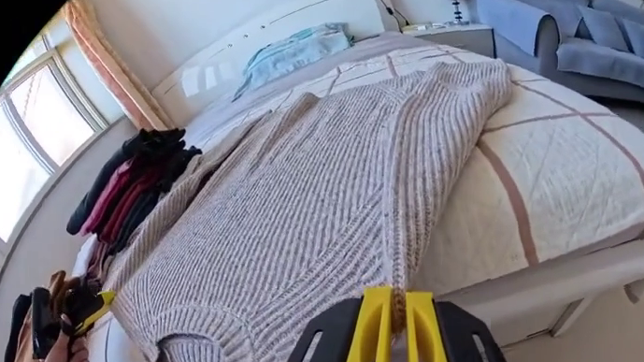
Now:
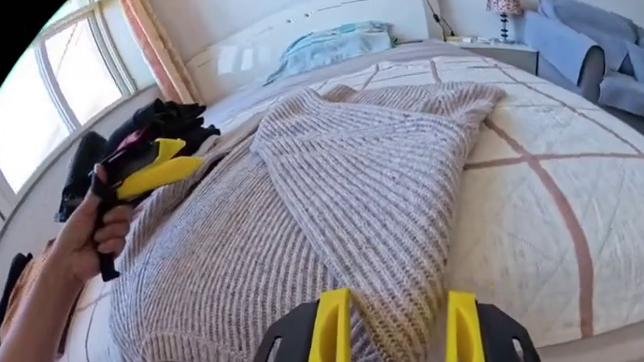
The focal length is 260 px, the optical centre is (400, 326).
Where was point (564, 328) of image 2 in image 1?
[512, 260]
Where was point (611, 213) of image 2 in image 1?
[540, 165]
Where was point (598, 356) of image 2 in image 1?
[558, 288]
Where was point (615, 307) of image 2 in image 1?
[554, 238]
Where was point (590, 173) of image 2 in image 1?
[522, 136]
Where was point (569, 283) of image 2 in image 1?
[508, 223]
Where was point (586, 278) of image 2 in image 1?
[522, 217]
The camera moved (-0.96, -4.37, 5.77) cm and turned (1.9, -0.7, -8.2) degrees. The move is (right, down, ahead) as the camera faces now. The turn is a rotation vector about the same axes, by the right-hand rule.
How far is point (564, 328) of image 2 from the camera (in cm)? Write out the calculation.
In image 1: (512, 260)
Lens distortion: too large to triangulate
Depth by eye ≈ 18.7 cm
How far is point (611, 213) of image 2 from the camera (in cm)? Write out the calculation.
In image 1: (540, 165)
Lens distortion: too large to triangulate
Depth by eye ≈ 17.2 cm
